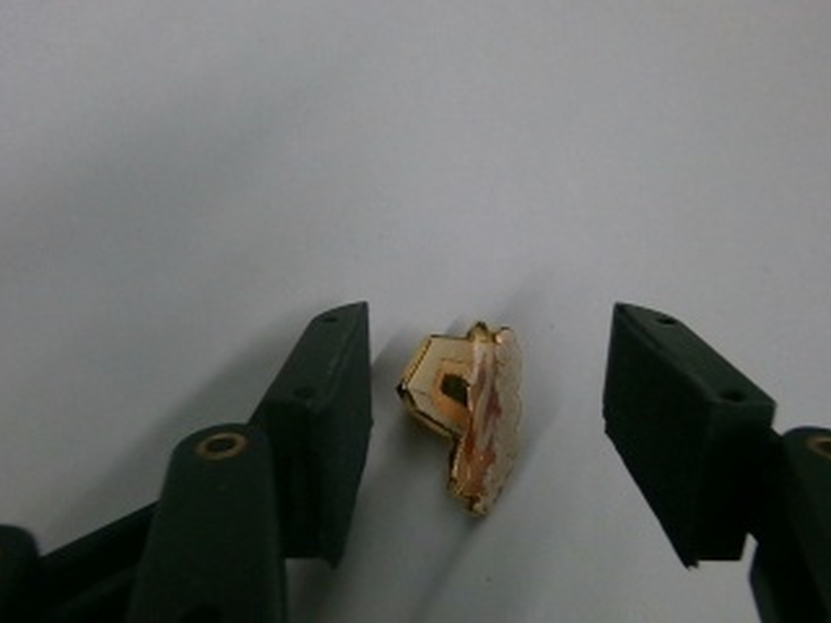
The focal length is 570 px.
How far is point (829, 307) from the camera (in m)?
0.165
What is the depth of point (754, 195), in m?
0.170
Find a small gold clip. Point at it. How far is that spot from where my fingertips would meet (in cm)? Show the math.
Where the fingertips would meet: pixel (489, 349), depth ≈ 11.4 cm
Small gold clip: pixel (473, 414), depth ≈ 11.5 cm
Forward = object depth - fingertip depth = 11.5 - 11.4 = 0.1 cm
Right of the fingertips ≈ -0.3 cm
Down from the fingertips ≈ 1.3 cm
Total distance = sqrt(forward^2 + right^2 + down^2) = sqrt(0.1^2 + (-0.3)^2 + 1.3^2) = 1.3 cm
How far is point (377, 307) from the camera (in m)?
0.127
